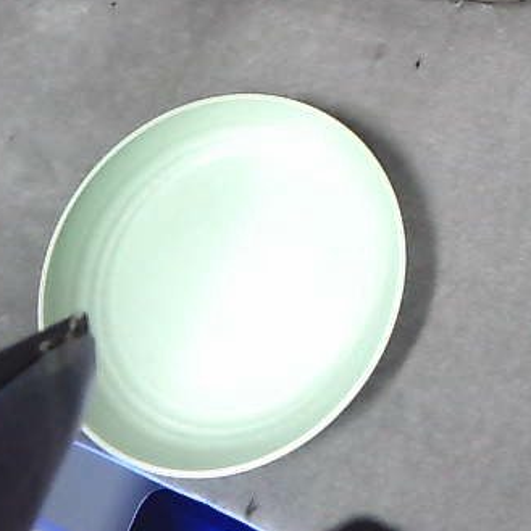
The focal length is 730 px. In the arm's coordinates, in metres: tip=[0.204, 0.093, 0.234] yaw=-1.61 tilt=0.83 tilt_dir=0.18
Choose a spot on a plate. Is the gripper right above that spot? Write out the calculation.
Plate: pixel (226, 275)
Where the gripper would land: (457, 453)
Error right in the image ≈ -0.117 m
Error up in the image ≈ 0.089 m
Image right, in the arm's axes = (cos(yaw), sin(yaw)) = (cos(-1.61), sin(-1.61)) = (-0.039, -0.999)
Image up, in the arm's axes = (-sin(yaw), cos(yaw)) = (0.999, -0.039)
Move = error right · image right + error up · image up = -0.117 · (-0.039, -0.999) + 0.089 · (0.999, -0.039) = (0.093, 0.113) m
Target = tip + move = (0.204, 0.093) + (0.093, 0.113) = (0.297, 0.206) m
Length of the move = √(0.093² + 0.113²) = 0.146 m
Lined up (within 0.02 m)? 0.146 ≥ 0.02, so no
